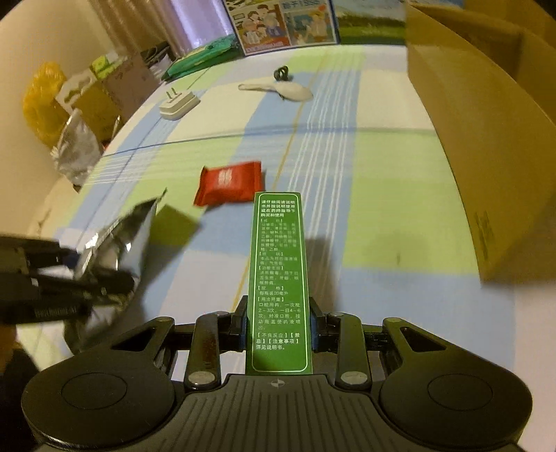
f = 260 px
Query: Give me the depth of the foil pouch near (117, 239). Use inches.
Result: Measured from the camera, the foil pouch near (117, 239) is 7.6 in away.
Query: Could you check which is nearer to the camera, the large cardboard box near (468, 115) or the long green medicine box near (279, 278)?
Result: Looking at the large cardboard box near (468, 115) and the long green medicine box near (279, 278), the camera sits closer to the long green medicine box.
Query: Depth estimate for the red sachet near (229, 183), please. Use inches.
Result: From where the picture was taken, the red sachet near (229, 183) is about 9.6 in away.
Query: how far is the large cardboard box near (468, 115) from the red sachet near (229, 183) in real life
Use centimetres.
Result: The Euclidean distance from the red sachet near (229, 183) to the large cardboard box near (468, 115) measures 22.3 cm.
